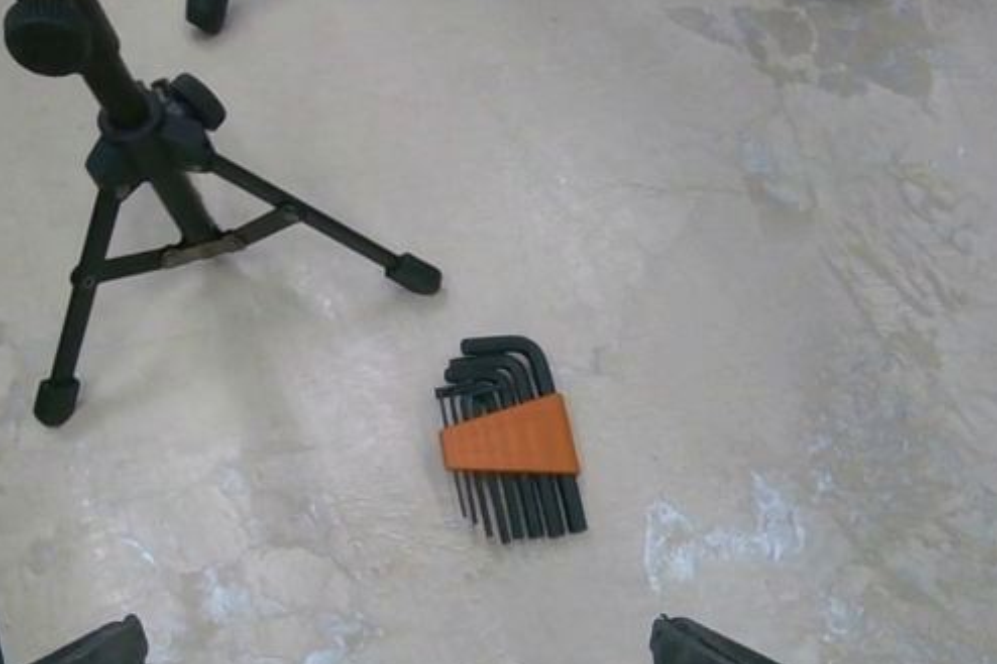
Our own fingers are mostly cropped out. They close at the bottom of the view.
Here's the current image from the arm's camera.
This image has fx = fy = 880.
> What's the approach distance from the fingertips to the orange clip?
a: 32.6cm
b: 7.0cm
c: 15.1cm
c
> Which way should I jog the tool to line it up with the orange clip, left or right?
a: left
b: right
b
